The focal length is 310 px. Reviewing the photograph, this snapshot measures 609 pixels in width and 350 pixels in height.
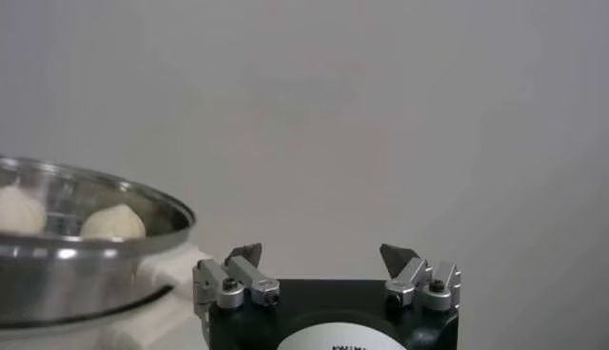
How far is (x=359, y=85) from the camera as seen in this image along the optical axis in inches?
22.39

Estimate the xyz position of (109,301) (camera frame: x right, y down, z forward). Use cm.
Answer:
(-17.4, 11.0, 27.2)

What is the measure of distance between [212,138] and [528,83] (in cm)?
57.2

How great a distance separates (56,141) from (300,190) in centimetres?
56.6

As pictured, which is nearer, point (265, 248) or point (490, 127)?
point (490, 127)

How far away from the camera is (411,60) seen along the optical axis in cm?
54.9

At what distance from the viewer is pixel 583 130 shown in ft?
1.613

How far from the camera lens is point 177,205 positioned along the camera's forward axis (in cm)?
44.3

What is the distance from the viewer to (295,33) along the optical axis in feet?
1.950

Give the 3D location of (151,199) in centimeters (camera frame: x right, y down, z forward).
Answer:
(-23.3, 3.4, 46.3)

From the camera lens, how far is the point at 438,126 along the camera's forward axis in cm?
53.9

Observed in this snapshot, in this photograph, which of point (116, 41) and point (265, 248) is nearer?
point (265, 248)

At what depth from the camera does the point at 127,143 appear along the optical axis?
0.658 meters

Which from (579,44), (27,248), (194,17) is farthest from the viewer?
(194,17)

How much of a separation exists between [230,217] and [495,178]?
1.583ft

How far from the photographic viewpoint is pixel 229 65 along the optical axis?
2.032 ft

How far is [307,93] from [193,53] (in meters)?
0.256

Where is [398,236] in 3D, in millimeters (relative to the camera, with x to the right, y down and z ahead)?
(160, 106, 553)

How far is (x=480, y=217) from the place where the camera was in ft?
1.724

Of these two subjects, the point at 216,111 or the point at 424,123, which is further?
the point at 216,111

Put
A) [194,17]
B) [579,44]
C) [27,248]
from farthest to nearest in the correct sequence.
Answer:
[194,17], [579,44], [27,248]

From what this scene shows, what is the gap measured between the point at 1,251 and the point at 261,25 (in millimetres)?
538

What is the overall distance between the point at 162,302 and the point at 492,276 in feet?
1.660
